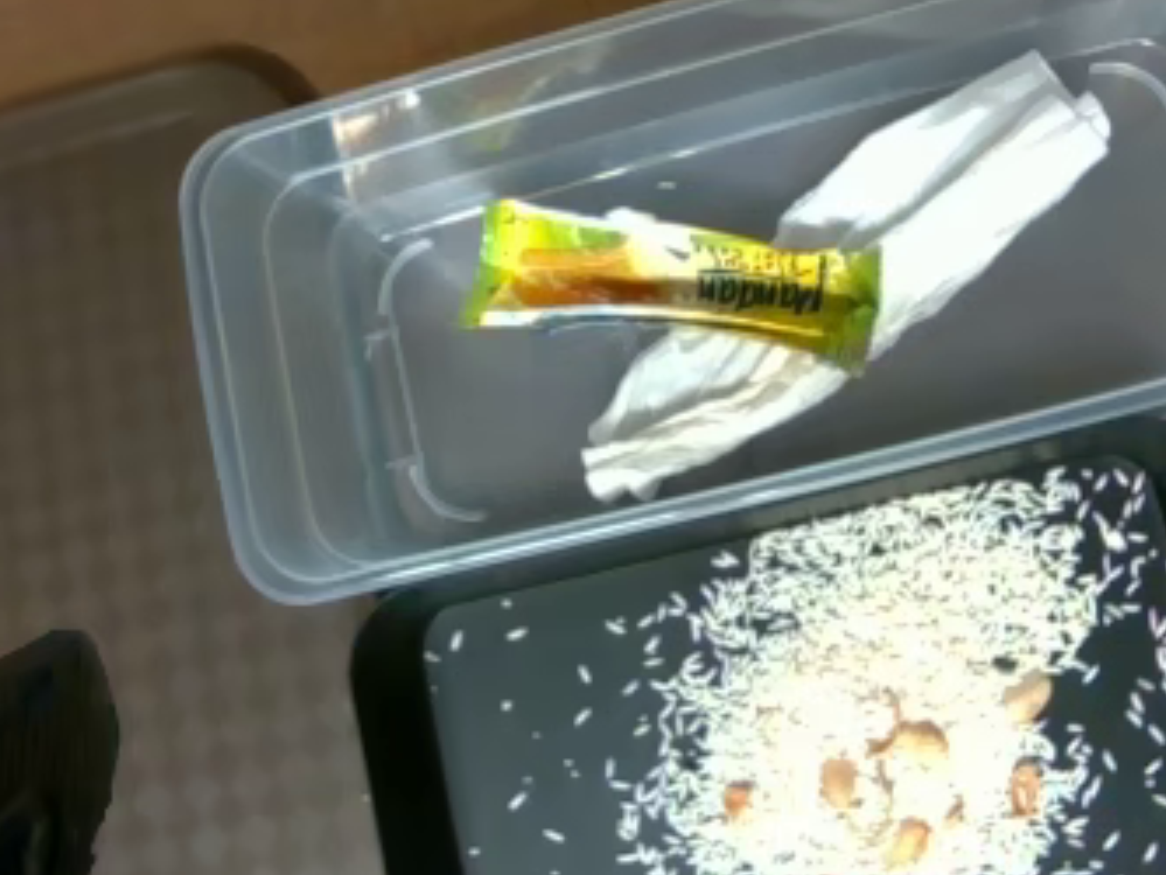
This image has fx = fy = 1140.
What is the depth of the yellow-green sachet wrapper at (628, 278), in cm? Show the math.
Actual size ≈ 12.9 cm
Edges: (480, 262), (876, 306)
Size in the image = √((876 - 480)² + (306 - 262)²) = 398 px
Depth = focal length × actual size / size in the image = 1140 × 12.9 / 398 = 36.9 cm
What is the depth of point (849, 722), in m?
0.361
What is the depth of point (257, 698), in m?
0.391
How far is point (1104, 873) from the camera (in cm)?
34.5
